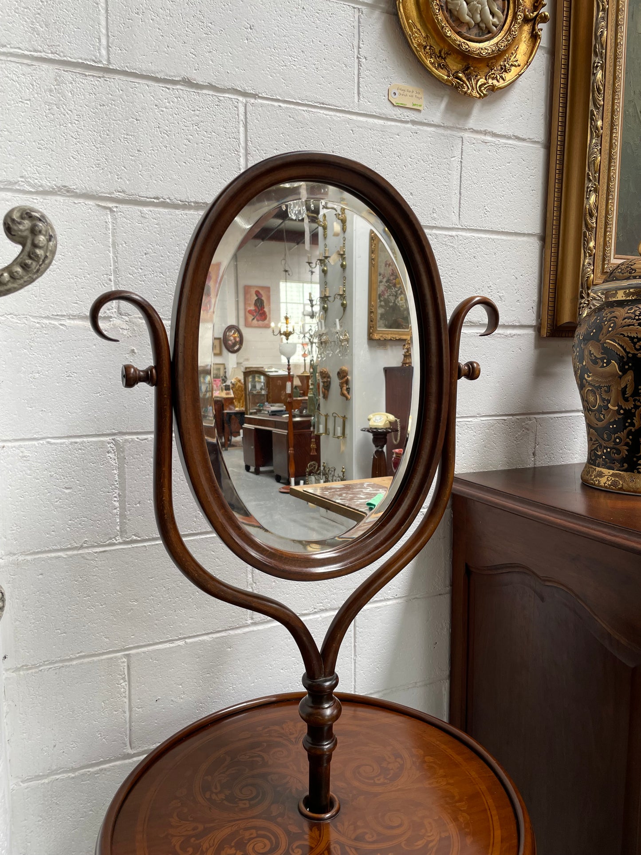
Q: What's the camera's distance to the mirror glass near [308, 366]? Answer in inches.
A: 34.0 inches.
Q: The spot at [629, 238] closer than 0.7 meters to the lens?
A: No.
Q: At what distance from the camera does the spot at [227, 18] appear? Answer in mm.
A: 990 millimeters.
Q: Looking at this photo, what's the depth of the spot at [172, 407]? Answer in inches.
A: 31.0 inches.
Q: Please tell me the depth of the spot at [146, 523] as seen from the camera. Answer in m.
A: 1.024 meters.
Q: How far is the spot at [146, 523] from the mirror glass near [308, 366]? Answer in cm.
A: 32.4 centimeters.
